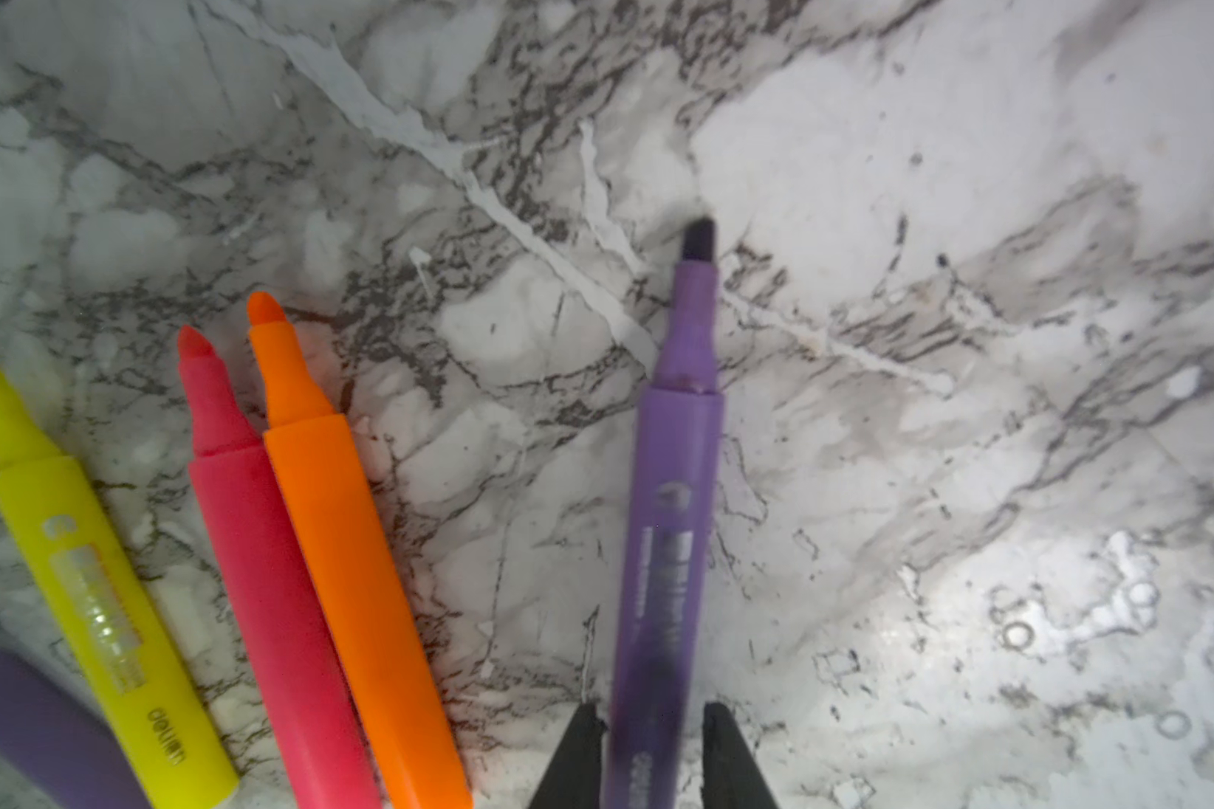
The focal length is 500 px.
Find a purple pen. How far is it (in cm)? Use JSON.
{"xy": [680, 405], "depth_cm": 8.4}
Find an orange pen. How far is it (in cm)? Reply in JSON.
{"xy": [326, 491], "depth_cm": 10.2}
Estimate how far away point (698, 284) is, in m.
0.085
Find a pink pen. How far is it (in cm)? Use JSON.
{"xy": [232, 472], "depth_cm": 10.7}
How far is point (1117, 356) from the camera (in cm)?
8.1
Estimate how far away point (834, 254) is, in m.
0.086
